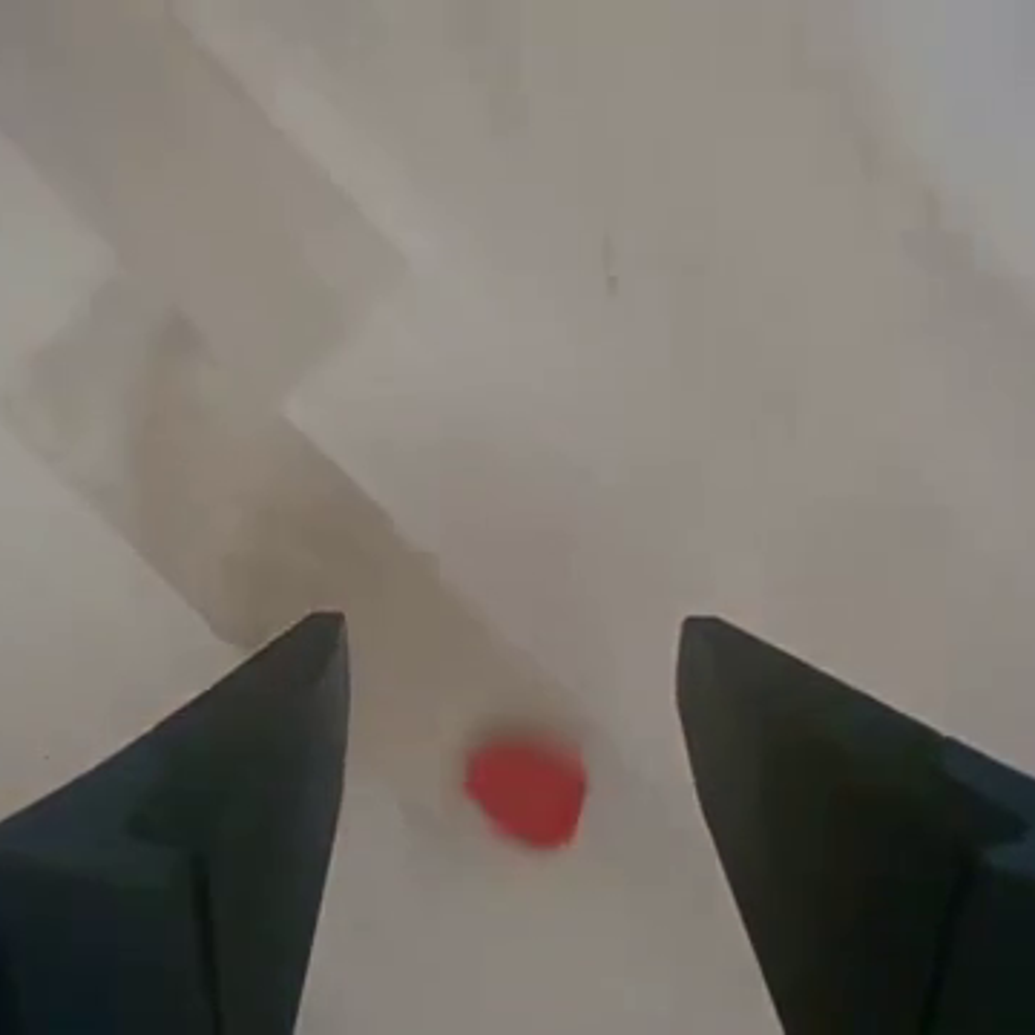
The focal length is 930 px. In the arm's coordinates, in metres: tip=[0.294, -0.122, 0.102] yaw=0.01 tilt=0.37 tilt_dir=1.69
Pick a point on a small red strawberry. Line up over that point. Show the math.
Small red strawberry: pixel (524, 789)
Going straight down, the gripper lands at: (504, 599)
Error right in the image ≈ 0.005 m
Error up in the image ≈ -0.044 m
Image right, in the arm's axes = (cos(yaw), sin(yaw)) = (cos(0.01), sin(0.01)) = (1.000, 0.010)
Image up, in the arm's axes = (-sin(yaw), cos(yaw)) = (-0.010, 1.000)
Move = error right × image right + error up × image up = 0.005 × (1.000, 0.010) + (-0.044) × (-0.010, 1.000) = (0.005, -0.044) m
New position = tip + move = (0.294, -0.122) + (0.005, -0.044) = (0.299, -0.166) m
Distance to move = √(0.005² + (-0.044)²) = 0.044 m
Lined up before the move (within 0.02 m)? 0.044 ≥ 0.02, so no
